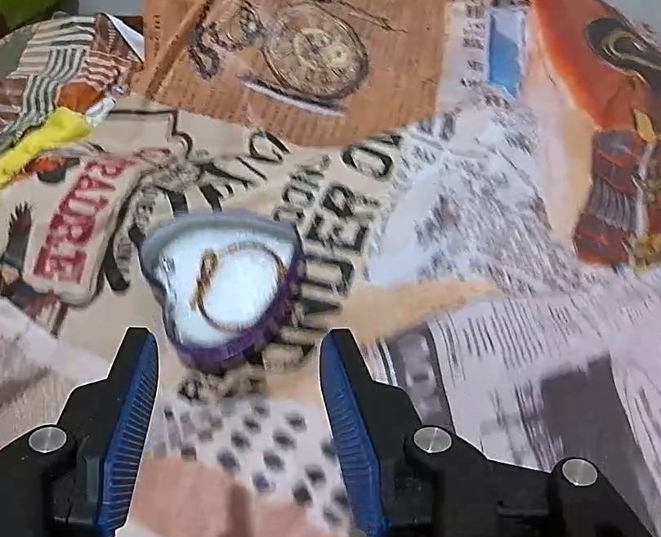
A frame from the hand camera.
Q: For this image, is the point at 296,234 less than 200 millimetres away from the camera? Return a boolean.
A: False
Q: For this image, is the point at 423,327 less than 100 millimetres away from the camera? Return a boolean.
A: False
Q: For this image, is the point at 233,136 less than 660 millimetres away from the camera? Return a boolean.
A: True
Q: For this image, is the point at 83,161 less than 900 millimetres away from the camera? Return a boolean.
A: True
Q: For this image, is the point at 650,310 less than 600 millimetres away from the camera? Return a boolean.
A: True
Q: For this image, is the point at 62,308 less than 640 millimetres away from the camera? Return a boolean.
A: True
